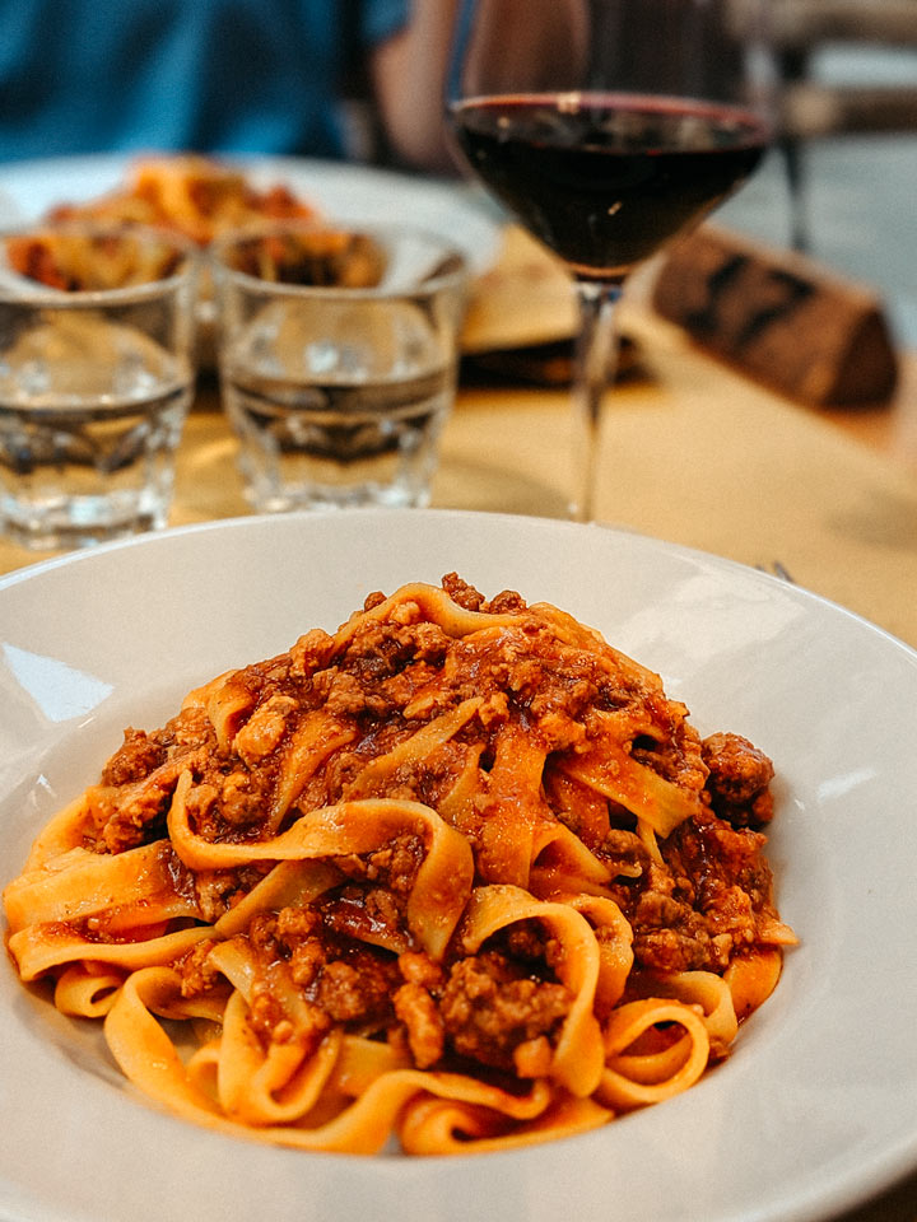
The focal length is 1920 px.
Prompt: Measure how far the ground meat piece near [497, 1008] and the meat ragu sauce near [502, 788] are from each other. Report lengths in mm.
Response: The distance is about 48 mm.

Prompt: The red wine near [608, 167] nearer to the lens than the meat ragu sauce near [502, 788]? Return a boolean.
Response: False

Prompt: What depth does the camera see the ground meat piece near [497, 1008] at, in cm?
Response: Estimated at 38.8 cm.

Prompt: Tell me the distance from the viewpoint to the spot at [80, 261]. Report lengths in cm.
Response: 65.0 cm.

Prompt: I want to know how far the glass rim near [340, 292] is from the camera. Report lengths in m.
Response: Depth: 0.590 m.

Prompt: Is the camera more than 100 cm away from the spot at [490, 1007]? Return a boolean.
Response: False

